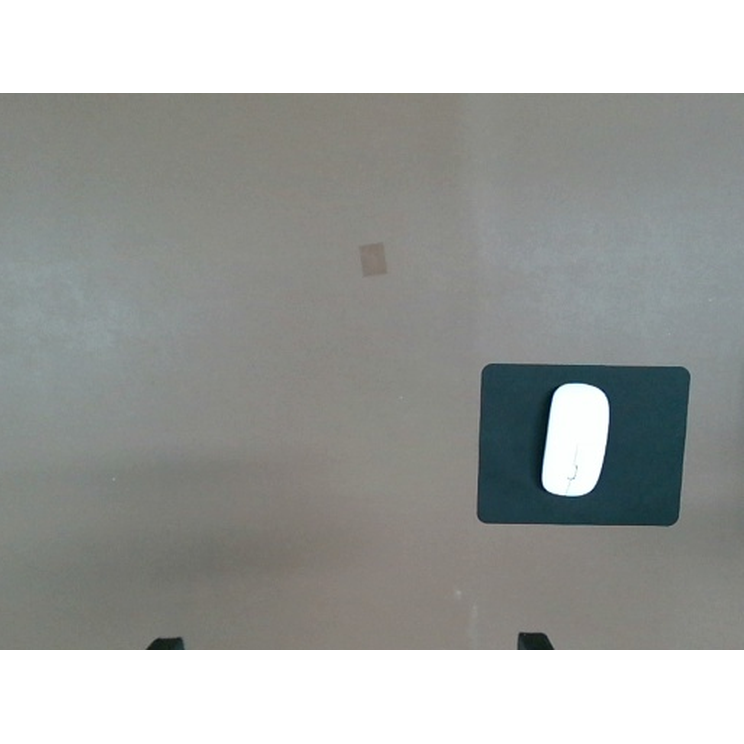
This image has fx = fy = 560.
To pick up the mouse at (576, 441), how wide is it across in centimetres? 6.0 cm.
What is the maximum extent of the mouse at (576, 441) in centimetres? 11.1 cm.
